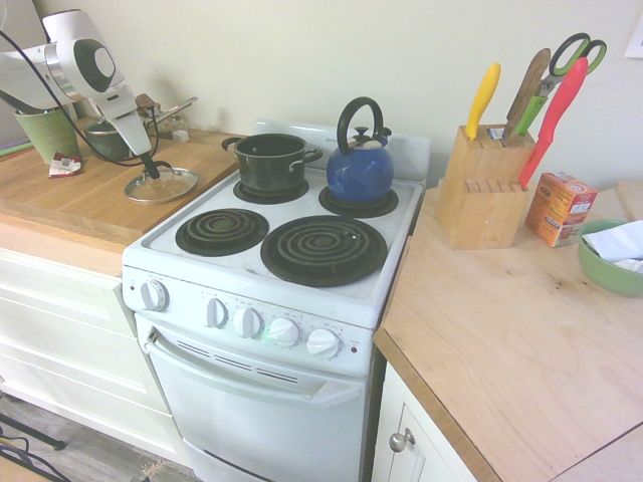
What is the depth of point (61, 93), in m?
0.662
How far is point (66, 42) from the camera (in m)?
0.639
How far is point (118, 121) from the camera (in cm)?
75.1
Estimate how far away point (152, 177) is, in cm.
90.6
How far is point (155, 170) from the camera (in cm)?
90.0
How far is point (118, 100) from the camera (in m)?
0.748
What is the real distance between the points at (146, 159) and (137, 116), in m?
0.129
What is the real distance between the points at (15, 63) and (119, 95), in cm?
16.3
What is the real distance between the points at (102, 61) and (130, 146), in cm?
15.6
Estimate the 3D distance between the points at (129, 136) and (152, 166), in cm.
13.2
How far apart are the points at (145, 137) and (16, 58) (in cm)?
22.3
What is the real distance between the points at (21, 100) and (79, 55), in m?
0.129
